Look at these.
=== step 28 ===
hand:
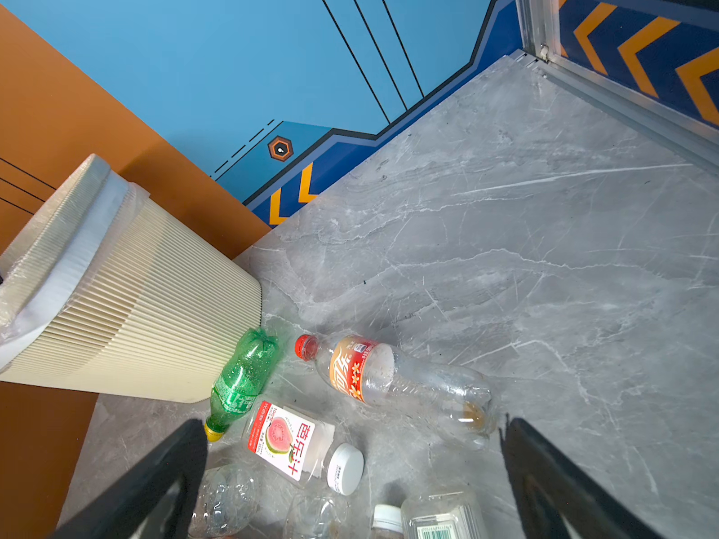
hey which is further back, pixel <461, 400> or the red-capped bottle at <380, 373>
That would be the red-capped bottle at <380, 373>.
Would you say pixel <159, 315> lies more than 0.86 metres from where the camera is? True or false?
False
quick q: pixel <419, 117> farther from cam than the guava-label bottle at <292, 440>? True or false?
True
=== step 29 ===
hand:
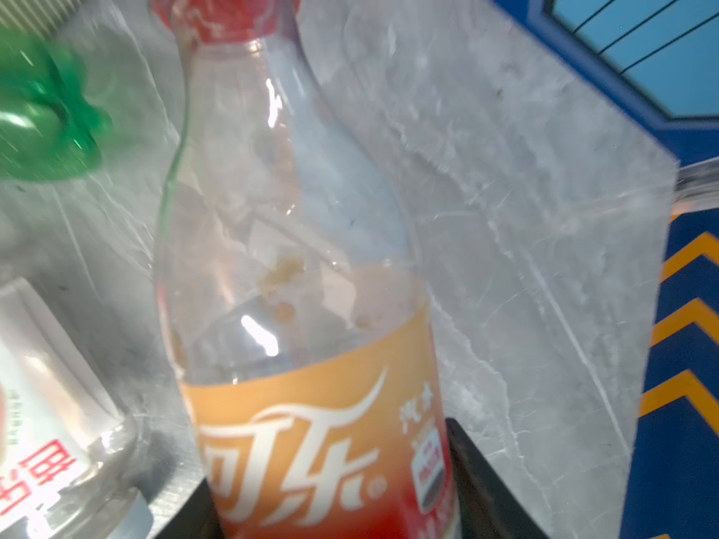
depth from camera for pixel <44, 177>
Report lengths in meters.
0.145 metres from the camera.
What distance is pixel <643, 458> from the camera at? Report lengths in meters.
Looks like 0.362 metres.
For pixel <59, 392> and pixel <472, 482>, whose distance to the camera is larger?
Pixel <59, 392>, by depth.
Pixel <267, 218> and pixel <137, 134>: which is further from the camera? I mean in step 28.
Pixel <267, 218> is the more distant one.
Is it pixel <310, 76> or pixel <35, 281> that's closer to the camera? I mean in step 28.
Pixel <35, 281> is nearer.
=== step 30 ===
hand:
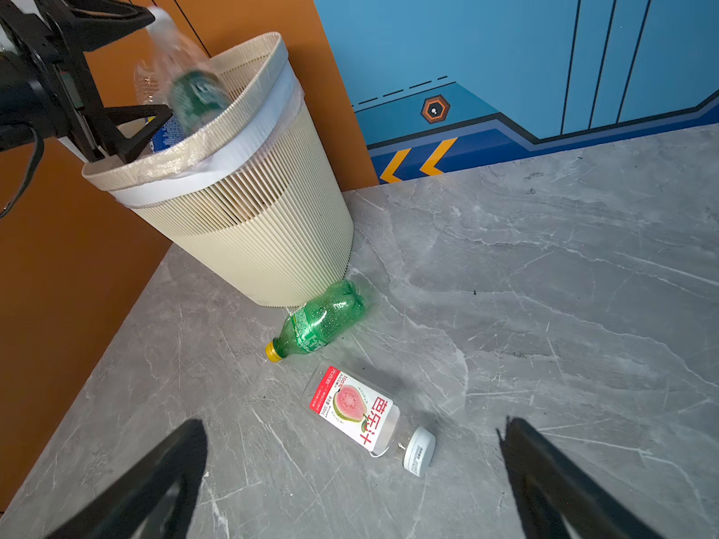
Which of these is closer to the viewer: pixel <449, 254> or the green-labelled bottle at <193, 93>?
The green-labelled bottle at <193, 93> is in front.
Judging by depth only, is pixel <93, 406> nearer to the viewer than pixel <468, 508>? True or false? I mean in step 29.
False
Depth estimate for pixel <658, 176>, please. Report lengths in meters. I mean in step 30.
The depth is 0.414 metres.
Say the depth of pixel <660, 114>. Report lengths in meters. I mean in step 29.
0.352 metres.
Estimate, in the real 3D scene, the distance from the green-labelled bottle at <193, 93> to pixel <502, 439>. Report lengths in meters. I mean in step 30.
0.469 metres or so.
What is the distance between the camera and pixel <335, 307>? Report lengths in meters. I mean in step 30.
It's 0.410 metres away.
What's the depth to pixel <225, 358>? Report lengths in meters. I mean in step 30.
0.512 metres or so.
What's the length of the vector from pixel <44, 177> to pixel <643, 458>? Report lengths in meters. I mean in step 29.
Just about 0.584 metres.
